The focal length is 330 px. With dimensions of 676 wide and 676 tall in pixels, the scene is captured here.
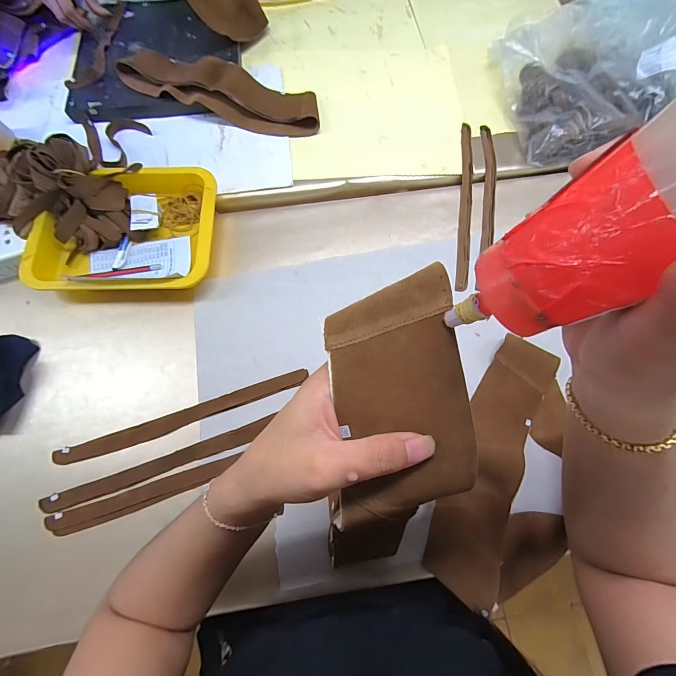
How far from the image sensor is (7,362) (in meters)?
0.42

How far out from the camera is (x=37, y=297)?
47.4 centimetres

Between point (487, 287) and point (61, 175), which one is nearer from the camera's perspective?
point (487, 287)

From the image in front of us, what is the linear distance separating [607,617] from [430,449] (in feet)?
0.71

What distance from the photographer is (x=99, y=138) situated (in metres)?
0.56

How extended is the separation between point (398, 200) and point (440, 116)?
19.8 cm

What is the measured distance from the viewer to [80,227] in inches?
18.30

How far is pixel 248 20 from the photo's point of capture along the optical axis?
2.039 ft

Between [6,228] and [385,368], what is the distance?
598 mm

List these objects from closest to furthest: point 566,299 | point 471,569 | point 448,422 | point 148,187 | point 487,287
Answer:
point 566,299 → point 487,287 → point 448,422 → point 471,569 → point 148,187

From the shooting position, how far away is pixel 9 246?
0.47m

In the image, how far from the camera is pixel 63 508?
385 millimetres

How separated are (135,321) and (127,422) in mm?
141

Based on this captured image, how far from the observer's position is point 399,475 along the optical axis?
0.601ft

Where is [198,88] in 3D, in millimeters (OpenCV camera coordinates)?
(-232, -413, 543)

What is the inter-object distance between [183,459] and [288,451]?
0.30m

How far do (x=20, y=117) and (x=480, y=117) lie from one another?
81.6 centimetres

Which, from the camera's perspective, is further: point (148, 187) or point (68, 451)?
point (148, 187)

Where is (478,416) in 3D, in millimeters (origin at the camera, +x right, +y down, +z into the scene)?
(178, 100, 415)

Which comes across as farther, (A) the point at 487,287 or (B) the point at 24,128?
(B) the point at 24,128

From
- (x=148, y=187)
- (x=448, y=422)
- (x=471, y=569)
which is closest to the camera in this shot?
(x=448, y=422)

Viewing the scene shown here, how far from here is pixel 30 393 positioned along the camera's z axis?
0.43 metres

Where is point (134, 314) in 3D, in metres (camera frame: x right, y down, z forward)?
(-0.292, -0.034, 0.471)
